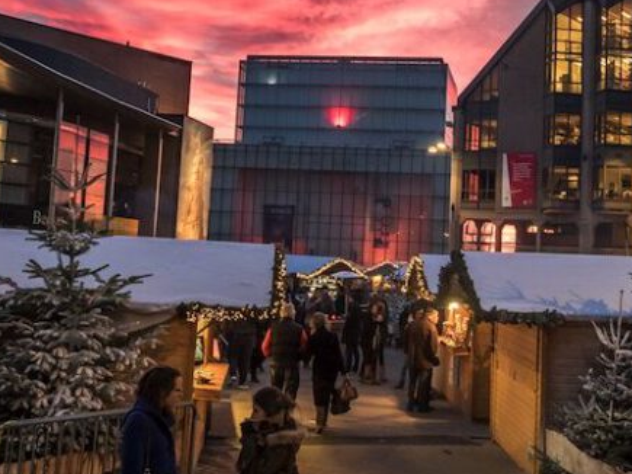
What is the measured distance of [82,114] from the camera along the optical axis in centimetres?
3835

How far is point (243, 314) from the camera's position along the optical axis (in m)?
11.2

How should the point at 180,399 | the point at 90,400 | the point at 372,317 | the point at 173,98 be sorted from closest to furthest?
1. the point at 90,400
2. the point at 180,399
3. the point at 372,317
4. the point at 173,98

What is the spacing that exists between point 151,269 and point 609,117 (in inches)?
1922

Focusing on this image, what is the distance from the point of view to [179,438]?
33.0ft

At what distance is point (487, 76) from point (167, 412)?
58.0m

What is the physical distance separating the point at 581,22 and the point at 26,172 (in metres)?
38.5

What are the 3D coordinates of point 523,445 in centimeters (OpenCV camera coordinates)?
(302, 301, 1216)

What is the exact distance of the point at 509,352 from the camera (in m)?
13.2

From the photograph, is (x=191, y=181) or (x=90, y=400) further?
(x=191, y=181)

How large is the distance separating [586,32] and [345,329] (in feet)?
138

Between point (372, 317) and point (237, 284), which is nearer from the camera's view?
point (237, 284)

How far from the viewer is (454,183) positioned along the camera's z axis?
2414 inches

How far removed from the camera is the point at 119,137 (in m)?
42.6

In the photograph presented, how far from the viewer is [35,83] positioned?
3225 centimetres

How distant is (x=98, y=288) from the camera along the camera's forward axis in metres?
9.68

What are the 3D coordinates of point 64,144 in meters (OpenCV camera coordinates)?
(-11.29, -4.18, 37.46)

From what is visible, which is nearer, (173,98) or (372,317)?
(372,317)

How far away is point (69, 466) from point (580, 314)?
262 inches

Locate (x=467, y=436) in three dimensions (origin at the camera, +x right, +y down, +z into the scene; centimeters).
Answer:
(259, 340, 1437)

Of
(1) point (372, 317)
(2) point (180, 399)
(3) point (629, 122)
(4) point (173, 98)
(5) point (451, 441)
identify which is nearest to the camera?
(2) point (180, 399)

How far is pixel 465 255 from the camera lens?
13180mm

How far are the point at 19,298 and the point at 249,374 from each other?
10.9 m
